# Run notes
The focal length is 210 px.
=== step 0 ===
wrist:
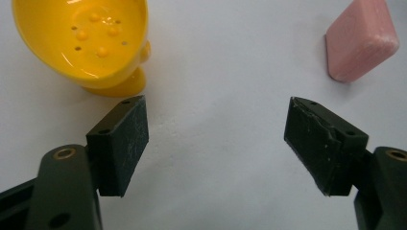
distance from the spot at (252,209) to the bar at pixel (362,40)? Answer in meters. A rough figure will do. 0.17 m
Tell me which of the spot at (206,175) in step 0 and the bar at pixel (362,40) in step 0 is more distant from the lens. the bar at pixel (362,40) in step 0
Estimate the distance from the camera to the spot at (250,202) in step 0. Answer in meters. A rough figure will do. 0.14 m
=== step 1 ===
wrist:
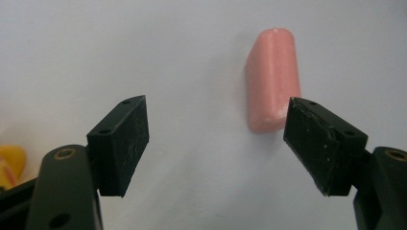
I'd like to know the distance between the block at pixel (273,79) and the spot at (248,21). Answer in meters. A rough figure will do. 0.10 m
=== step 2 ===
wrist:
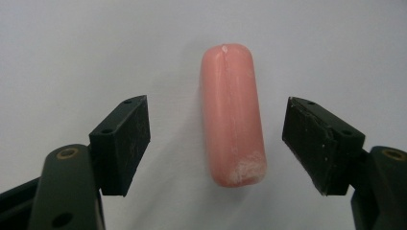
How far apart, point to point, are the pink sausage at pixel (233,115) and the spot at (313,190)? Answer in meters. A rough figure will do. 0.10 m
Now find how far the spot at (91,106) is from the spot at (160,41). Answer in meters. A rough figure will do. 0.08 m
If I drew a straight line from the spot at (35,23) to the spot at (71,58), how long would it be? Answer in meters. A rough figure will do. 0.04 m
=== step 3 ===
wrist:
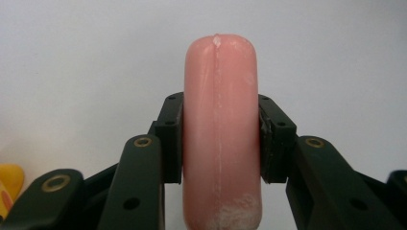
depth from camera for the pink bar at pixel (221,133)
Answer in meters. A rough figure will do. 0.07 m
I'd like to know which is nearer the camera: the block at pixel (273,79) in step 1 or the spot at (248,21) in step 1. the block at pixel (273,79) in step 1
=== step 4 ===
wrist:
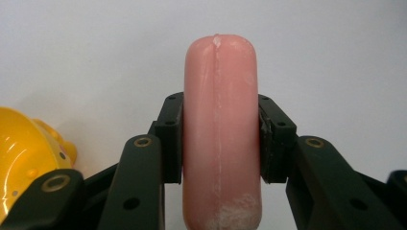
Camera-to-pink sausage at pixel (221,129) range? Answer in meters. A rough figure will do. 0.07 m
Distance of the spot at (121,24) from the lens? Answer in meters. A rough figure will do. 0.24 m
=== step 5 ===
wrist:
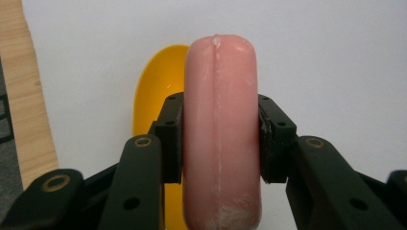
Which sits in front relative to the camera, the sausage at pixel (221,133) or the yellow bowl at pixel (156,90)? the sausage
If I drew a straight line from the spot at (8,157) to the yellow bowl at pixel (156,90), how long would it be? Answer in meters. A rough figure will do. 0.84 m
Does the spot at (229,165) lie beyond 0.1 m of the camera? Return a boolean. false
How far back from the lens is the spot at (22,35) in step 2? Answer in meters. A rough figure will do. 0.17 m
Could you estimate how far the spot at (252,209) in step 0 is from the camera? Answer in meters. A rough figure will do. 0.14 m
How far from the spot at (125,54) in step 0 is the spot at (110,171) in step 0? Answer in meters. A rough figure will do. 0.08 m
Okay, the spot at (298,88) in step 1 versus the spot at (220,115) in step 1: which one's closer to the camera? the spot at (298,88) in step 1
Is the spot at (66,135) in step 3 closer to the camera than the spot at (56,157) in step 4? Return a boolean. false
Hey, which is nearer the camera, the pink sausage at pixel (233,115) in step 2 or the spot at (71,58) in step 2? the pink sausage at pixel (233,115) in step 2
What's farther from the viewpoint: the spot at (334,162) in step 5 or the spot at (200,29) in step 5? the spot at (200,29) in step 5
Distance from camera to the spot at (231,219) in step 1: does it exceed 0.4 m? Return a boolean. false
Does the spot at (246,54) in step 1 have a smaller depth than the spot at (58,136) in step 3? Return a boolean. false
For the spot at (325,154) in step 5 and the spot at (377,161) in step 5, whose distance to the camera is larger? the spot at (377,161) in step 5
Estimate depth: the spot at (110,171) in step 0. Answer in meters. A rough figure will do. 0.08 m
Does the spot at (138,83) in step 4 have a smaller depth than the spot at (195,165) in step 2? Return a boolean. false
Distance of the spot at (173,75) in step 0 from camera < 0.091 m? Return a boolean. false
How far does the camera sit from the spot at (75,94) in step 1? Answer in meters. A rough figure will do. 0.20 m
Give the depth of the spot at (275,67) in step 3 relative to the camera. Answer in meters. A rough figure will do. 0.22 m
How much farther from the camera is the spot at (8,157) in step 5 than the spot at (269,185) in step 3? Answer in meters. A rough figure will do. 0.51 m
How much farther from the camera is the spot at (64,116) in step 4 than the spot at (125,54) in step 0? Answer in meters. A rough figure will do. 0.07 m
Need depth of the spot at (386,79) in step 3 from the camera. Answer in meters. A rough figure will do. 0.22 m
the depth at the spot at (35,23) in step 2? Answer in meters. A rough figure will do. 0.17 m
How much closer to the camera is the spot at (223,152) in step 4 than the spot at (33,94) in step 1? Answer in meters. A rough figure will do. 0.13 m
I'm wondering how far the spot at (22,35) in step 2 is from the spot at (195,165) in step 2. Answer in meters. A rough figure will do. 0.18 m
